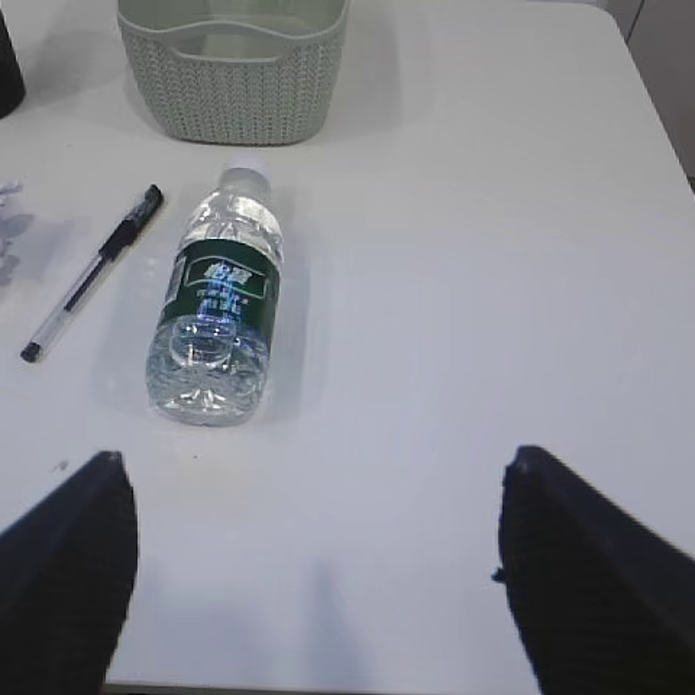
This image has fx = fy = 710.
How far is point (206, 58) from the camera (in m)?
0.45
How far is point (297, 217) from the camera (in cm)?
47.7
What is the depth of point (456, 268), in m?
0.45
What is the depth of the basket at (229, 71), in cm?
47.2
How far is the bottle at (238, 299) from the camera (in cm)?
36.8
